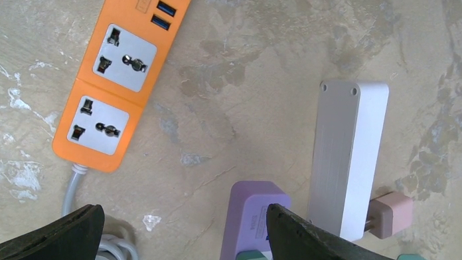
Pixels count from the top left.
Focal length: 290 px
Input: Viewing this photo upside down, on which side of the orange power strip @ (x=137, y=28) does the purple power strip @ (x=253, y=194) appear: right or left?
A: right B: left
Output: B
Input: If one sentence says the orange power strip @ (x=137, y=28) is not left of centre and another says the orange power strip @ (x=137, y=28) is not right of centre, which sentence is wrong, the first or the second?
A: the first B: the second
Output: A
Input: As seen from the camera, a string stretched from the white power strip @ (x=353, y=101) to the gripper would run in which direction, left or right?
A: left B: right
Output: A
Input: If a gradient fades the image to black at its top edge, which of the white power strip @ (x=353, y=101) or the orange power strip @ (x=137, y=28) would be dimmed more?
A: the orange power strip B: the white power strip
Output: A
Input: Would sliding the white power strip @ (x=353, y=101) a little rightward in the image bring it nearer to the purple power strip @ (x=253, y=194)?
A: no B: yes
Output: A
